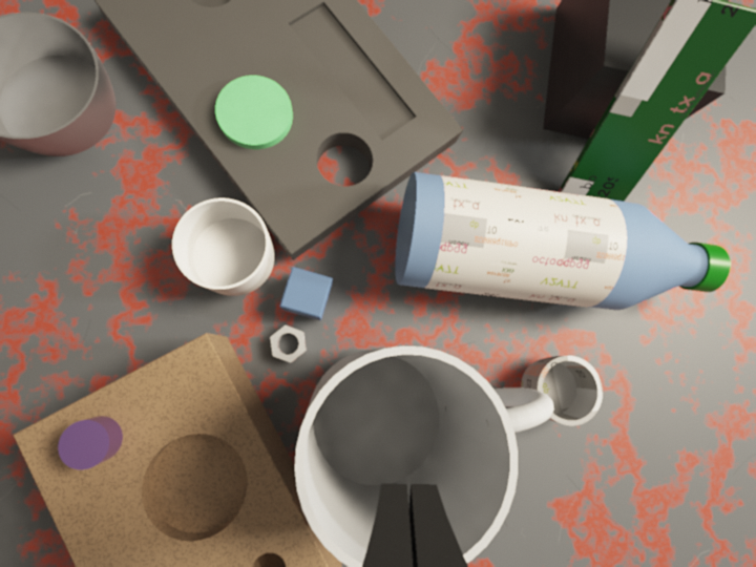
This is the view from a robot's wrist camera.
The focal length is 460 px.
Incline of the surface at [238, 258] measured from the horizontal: 0 deg
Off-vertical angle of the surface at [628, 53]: 90 deg
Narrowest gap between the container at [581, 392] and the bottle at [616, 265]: 3.0 centimetres
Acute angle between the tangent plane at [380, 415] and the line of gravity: 90 deg
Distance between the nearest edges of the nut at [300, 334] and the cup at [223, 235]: 3.0 centimetres
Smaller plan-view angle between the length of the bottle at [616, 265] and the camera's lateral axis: 6 deg
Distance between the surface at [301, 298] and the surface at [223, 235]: 6.7 centimetres
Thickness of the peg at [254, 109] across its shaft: 4.5 centimetres
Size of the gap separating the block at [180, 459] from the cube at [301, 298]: 3.7 centimetres
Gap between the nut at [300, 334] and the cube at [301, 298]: 0.9 centimetres
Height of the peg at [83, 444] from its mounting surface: 1.4 centimetres
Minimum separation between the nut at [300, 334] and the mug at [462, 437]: 1.8 centimetres
